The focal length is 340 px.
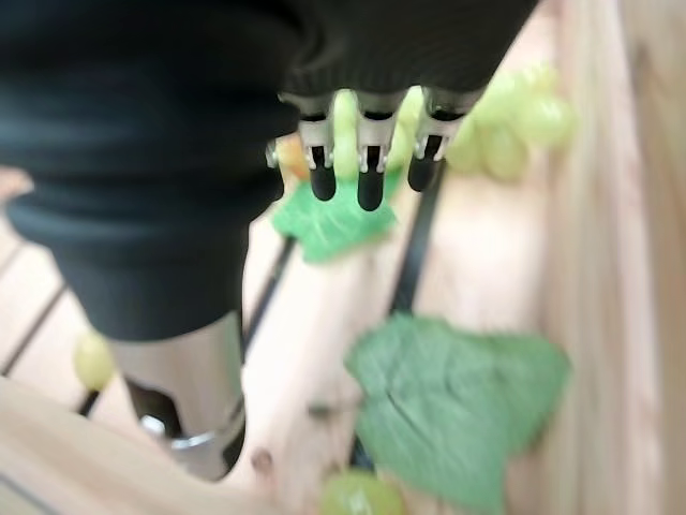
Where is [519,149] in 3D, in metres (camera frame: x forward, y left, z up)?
(0.161, -0.091, 0.059)

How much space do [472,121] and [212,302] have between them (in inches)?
6.11

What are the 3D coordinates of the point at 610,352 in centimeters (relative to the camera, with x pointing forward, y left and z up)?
(12.6, -10.5, -2.9)

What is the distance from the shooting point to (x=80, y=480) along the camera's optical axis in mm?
153

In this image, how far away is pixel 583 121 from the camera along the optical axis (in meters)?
0.172

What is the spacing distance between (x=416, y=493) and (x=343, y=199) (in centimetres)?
13.8

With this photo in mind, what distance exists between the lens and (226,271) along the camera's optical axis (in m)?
0.062

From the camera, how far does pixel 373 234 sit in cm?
17.5

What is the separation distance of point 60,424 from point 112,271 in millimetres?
170

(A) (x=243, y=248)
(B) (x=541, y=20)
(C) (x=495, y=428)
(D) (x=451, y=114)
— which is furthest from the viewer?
(B) (x=541, y=20)

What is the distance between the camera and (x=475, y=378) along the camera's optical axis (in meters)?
0.134

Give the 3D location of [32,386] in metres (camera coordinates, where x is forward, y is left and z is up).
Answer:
(0.184, 0.160, -0.061)

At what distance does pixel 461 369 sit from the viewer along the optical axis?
137 mm

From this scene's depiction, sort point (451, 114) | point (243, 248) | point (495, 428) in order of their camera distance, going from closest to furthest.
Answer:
1. point (243, 248)
2. point (451, 114)
3. point (495, 428)

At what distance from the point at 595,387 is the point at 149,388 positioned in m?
0.144

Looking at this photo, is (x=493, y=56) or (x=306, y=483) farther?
(x=306, y=483)

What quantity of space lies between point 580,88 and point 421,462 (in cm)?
20.5

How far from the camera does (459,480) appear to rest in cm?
12.2

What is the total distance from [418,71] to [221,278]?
5.8 cm

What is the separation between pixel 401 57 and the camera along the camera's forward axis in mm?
65

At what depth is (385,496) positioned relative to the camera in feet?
0.403

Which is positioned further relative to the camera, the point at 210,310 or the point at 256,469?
the point at 256,469
